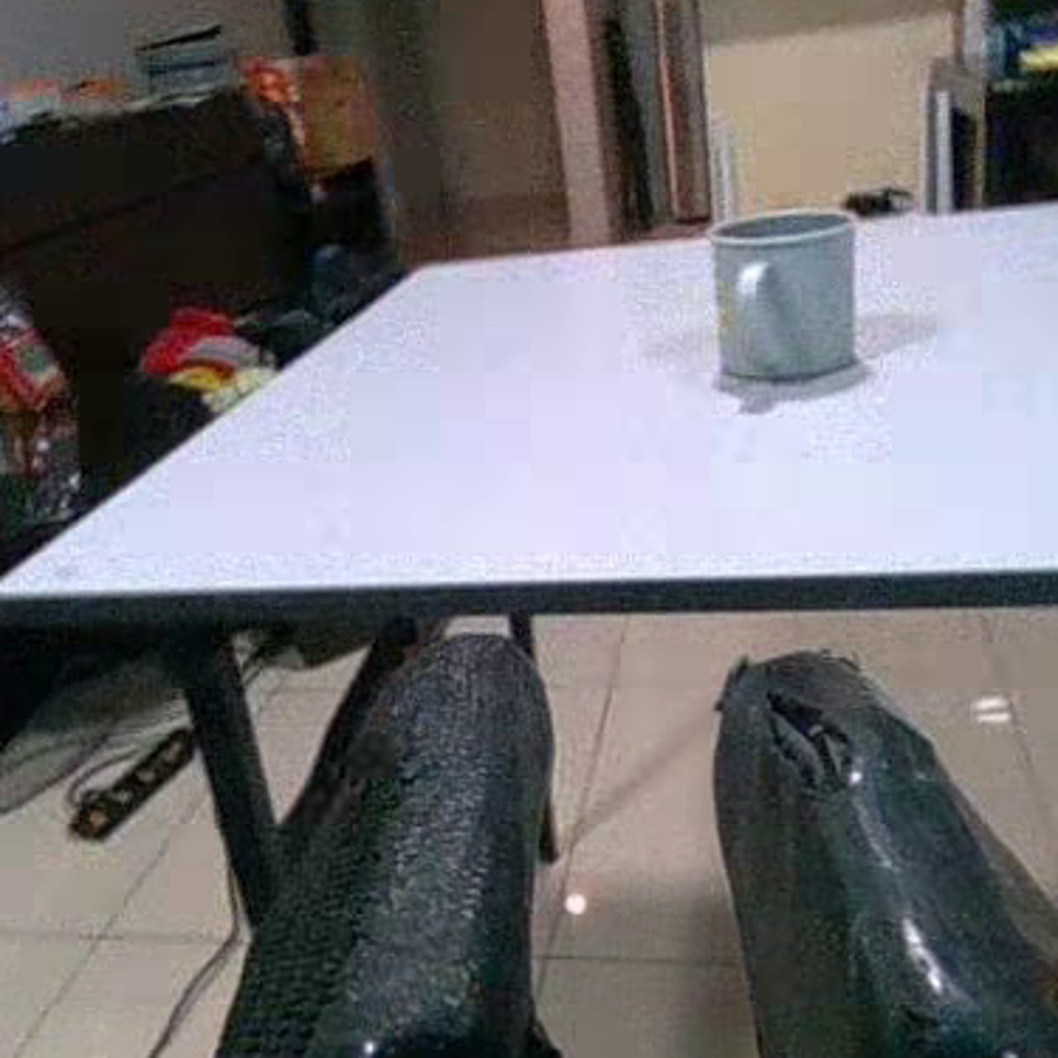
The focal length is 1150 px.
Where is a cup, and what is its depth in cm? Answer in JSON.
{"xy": [785, 266], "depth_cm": 60.5}
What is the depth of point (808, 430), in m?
0.58
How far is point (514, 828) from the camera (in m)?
0.07
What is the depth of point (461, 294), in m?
0.97
